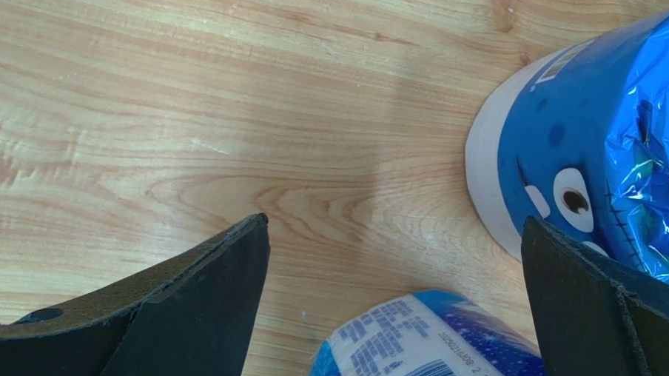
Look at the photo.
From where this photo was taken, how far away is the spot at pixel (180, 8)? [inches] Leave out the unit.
8.2
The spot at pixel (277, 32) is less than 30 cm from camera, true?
yes
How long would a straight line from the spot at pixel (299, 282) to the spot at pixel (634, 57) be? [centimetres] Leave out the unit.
16.0
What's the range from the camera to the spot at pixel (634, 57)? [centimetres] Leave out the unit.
12.7
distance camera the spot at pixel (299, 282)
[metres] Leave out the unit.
0.221
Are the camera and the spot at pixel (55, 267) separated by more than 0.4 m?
no
